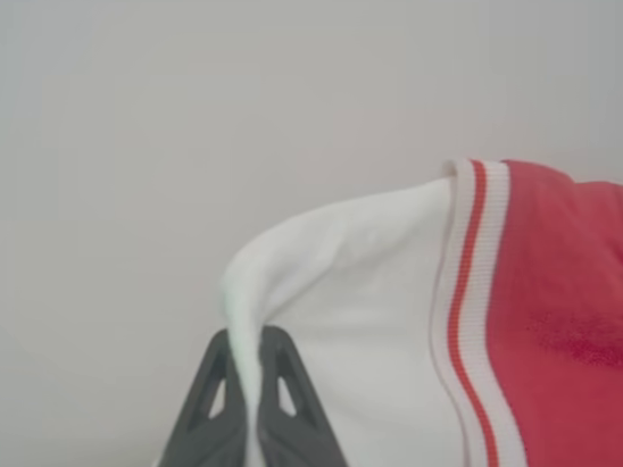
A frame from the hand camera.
Question: I'm trying to figure out if the spot at x=518, y=116 or the spot at x=243, y=49 is closer to the camera. Which?
Answer: the spot at x=243, y=49

Question: Is the gap between the camera and the spot at x=136, y=164 smaller than 10 cm?
Answer: no

Question: Estimate the camera's range to the spot at x=42, y=363. Give it in centimetres.
Answer: 19.4 cm

Question: i need the depth for the spot at x=231, y=61
Give it in centimetres.
Answer: 19.4 cm

Question: Need depth of the spot at x=164, y=256 from the camera. Give it in centimetres.
Answer: 19.6 cm

Question: Need depth of the spot at x=111, y=66 from the camera. Give it in centimetres.
Answer: 18.5 cm

